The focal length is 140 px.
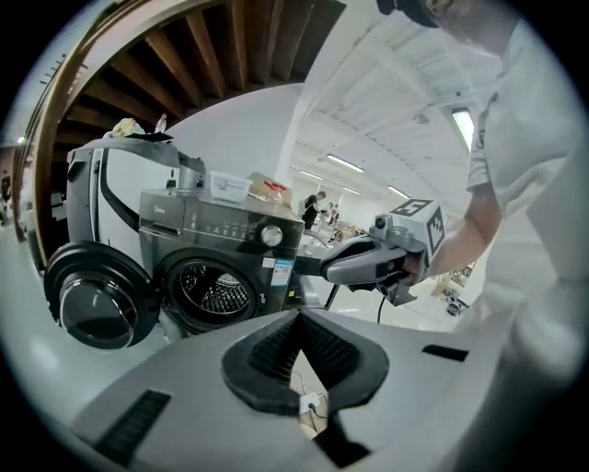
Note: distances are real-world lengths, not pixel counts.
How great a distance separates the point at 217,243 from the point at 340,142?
359.7cm

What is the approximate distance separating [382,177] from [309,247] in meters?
4.458

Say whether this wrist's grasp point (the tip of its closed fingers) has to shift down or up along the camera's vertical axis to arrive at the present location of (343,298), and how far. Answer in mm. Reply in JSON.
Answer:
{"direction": "down", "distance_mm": 898}

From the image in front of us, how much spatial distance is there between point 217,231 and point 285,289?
33.0 cm

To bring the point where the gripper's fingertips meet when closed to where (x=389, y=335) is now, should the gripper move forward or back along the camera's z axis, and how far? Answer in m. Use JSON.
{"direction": "back", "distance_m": 0.056}

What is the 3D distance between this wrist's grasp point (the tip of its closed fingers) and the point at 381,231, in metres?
0.163

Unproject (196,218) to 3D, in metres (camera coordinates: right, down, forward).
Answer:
(-0.305, -0.060, 0.371)

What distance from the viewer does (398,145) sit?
2096mm

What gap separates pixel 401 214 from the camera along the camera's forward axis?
182 mm

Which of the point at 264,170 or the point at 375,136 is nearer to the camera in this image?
the point at 264,170

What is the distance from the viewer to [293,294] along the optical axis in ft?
4.116

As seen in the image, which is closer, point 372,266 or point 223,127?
point 372,266

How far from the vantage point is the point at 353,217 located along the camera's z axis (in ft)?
19.714

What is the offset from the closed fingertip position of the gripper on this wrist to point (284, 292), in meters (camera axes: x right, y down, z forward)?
(-0.052, 0.164, 0.423)

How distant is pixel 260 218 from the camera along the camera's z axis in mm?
419

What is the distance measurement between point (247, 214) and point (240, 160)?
1.555 m

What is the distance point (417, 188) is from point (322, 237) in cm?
432.4

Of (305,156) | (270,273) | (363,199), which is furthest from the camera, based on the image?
(363,199)

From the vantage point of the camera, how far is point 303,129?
2.755 m

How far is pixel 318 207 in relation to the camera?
268.3 centimetres

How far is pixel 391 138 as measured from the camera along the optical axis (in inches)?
78.83

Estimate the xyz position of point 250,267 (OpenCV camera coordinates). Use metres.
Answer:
(-0.155, 0.101, 0.458)

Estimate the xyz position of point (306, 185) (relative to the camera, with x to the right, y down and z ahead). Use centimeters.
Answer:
(41.6, -217.1, 547.8)

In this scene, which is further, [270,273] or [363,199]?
[363,199]

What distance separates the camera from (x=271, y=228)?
426 mm

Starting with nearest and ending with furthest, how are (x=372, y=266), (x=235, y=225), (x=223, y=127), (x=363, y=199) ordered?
(x=372, y=266)
(x=235, y=225)
(x=223, y=127)
(x=363, y=199)

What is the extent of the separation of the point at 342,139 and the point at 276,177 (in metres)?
2.157
